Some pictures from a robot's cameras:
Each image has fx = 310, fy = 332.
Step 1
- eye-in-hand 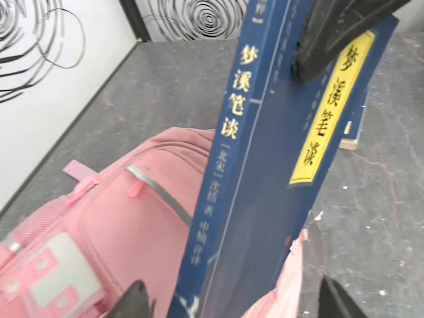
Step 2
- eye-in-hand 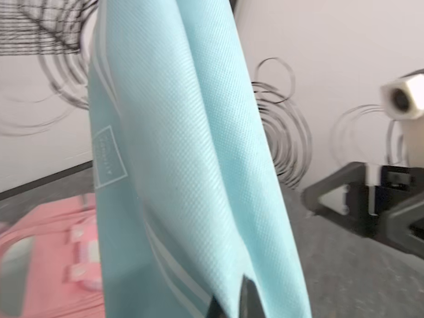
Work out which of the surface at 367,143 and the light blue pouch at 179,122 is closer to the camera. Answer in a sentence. Of the surface at 367,143 and the light blue pouch at 179,122, the lower depth value goes to the light blue pouch at 179,122.
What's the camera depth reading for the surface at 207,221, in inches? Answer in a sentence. The surface at 207,221 appears at a camera distance of 3.4 inches.
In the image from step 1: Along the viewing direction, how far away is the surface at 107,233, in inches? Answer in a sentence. The depth of the surface at 107,233 is 15.6 inches.
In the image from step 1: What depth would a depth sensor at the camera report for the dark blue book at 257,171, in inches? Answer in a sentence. The distance between the lens and the dark blue book at 257,171 is 4.5 inches.
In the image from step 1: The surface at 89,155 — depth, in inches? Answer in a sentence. The distance from the camera to the surface at 89,155 is 24.0 inches.
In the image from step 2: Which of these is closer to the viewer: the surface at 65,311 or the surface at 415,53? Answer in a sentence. The nearer to the camera, of the surface at 65,311 and the surface at 415,53, is the surface at 65,311.
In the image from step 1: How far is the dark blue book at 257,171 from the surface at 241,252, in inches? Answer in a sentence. The segment joining the dark blue book at 257,171 and the surface at 241,252 has a length of 1.3 inches.
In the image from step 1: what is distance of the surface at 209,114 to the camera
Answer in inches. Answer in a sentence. From the lens, the surface at 209,114 is about 23.1 inches away.
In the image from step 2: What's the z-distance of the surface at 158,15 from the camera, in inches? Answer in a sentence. Relative to the camera, the surface at 158,15 sits at a depth of 3.7 inches.
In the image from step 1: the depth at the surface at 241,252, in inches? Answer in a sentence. The surface at 241,252 has a depth from the camera of 5.1 inches.
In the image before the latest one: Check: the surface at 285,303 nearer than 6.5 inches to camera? No
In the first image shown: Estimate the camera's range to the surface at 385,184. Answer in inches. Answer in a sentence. The estimated depth of the surface at 385,184 from the camera is 15.9 inches.
